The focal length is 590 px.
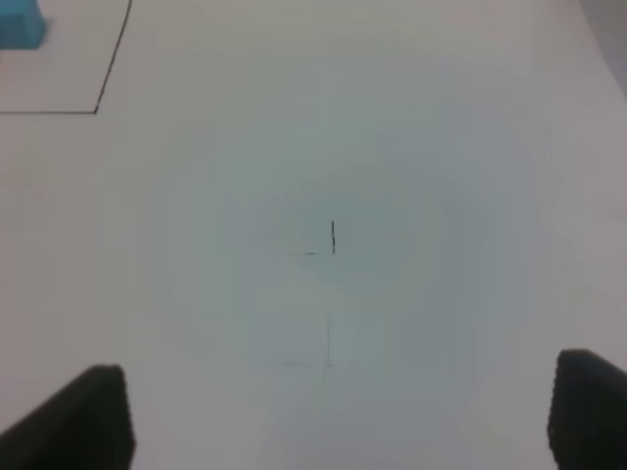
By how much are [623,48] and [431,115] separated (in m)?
0.228

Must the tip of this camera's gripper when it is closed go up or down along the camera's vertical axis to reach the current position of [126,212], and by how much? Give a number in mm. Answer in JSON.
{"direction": "up", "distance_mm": 50}

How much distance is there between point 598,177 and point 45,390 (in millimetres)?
428

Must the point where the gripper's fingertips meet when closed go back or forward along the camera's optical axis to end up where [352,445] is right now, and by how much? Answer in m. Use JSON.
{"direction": "forward", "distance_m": 0.216}

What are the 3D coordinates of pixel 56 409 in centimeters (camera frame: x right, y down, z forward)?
(-4.1, 2.8, 9.7)

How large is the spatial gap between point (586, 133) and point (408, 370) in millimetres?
284

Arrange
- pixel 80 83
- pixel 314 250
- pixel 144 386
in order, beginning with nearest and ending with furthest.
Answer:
pixel 144 386 < pixel 314 250 < pixel 80 83

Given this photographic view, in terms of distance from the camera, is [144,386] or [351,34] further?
[351,34]

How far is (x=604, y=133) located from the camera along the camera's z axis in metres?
0.510

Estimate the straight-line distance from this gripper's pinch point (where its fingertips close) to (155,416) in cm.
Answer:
25.3

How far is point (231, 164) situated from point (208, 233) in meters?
0.072

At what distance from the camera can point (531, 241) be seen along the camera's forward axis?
0.433 metres

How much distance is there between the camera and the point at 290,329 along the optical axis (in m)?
0.382

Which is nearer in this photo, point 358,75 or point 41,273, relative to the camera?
point 41,273

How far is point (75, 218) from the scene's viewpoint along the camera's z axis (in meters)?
0.434

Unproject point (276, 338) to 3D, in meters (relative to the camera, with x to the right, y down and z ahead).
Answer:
(-0.022, 0.064, 0.377)

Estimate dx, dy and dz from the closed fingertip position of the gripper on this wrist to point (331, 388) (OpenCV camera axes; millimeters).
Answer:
(8, 60, 238)

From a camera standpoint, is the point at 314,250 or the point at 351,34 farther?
the point at 351,34

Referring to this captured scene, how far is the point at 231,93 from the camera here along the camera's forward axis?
0.531m

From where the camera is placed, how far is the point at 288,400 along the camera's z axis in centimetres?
35.1

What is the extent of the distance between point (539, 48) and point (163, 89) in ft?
1.199

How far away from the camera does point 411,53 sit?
0.576 metres

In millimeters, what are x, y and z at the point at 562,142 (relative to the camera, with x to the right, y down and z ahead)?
(212, -81, 501)

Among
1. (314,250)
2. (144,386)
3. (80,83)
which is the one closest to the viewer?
(144,386)

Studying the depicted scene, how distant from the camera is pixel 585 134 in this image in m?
0.508

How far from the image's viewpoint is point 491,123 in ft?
1.686

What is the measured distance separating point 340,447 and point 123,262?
0.635 feet
